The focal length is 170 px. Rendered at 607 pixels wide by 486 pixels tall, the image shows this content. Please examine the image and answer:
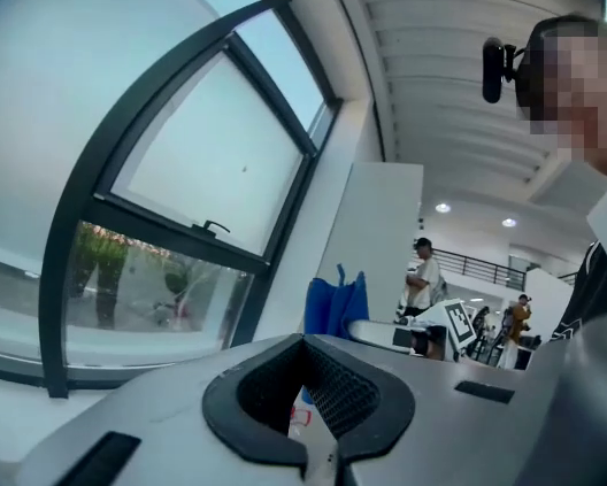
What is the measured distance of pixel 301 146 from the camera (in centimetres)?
104.7

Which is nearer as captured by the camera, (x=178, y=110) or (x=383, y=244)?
(x=178, y=110)

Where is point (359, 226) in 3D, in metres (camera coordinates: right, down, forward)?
(0.299, -0.087, 0.910)

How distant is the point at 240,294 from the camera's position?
98.9 centimetres

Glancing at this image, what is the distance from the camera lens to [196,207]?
25.01 inches

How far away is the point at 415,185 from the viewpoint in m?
0.85

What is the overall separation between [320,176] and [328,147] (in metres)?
0.27

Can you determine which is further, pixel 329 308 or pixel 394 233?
pixel 394 233

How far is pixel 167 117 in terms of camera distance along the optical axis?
1.460ft

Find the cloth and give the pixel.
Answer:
(337, 303)

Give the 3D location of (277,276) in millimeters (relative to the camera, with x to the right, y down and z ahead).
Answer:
(-153, 198, 1008)

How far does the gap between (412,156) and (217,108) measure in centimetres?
238.8

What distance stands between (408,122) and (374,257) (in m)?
1.79

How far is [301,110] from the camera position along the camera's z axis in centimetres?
105.9

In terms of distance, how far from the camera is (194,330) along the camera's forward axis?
31.69 inches

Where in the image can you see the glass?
(200,156)

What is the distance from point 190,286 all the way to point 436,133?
264.0cm

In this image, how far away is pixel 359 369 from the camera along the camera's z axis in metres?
0.06

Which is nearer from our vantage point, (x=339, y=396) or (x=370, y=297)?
(x=339, y=396)
